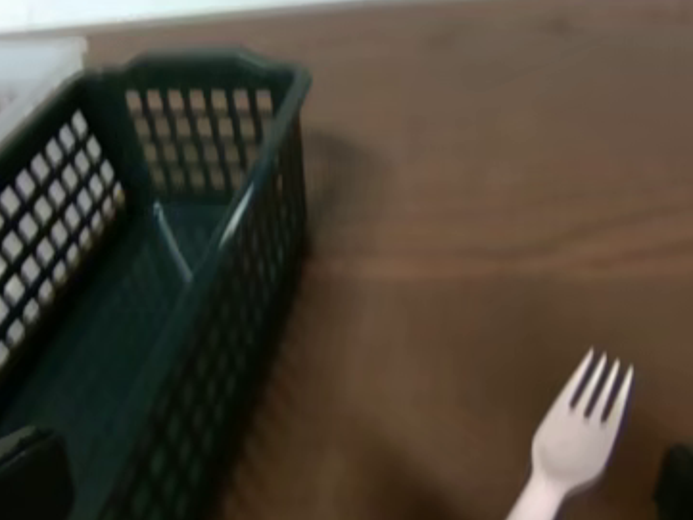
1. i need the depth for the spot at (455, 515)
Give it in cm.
21.7cm
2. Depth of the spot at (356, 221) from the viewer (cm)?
33.8cm
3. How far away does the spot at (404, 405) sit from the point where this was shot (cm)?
25.1cm
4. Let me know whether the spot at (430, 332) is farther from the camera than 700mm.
no
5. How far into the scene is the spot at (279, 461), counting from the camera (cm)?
24.1cm
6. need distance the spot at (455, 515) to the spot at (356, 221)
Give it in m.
0.167m
